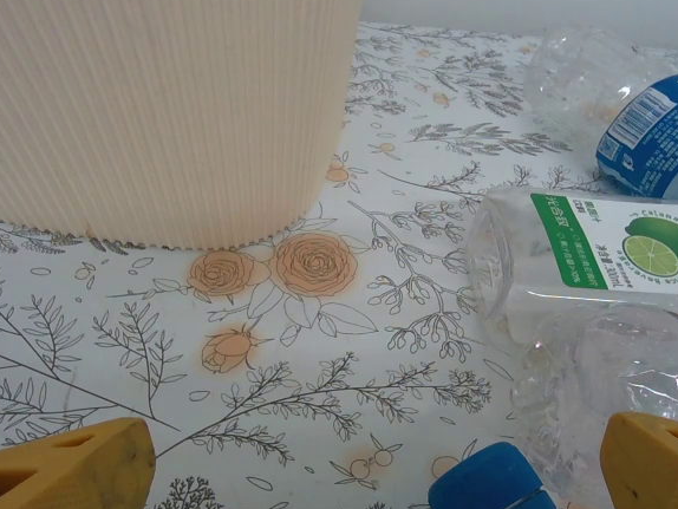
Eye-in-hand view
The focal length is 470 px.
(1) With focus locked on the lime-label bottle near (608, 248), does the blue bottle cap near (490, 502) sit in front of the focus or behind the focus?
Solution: in front of the focus
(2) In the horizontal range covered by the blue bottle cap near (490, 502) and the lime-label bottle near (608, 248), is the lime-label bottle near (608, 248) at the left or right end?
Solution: right
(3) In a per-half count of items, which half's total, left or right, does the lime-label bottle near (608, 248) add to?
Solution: right
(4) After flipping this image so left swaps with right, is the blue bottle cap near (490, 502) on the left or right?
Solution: left
